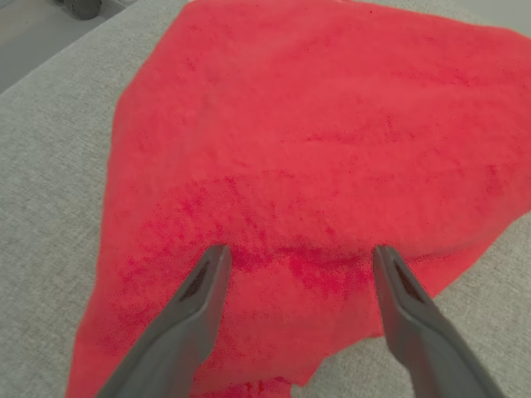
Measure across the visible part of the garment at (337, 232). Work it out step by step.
Physical span ≈ 13.4 cm
Edges: (105, 191), (478, 258)
Span in pixels = sqrt((478 - 105)^2 + (258 - 191)^2) = 379 px
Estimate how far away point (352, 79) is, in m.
0.123
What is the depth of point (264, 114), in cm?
11.2
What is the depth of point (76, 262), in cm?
13.5
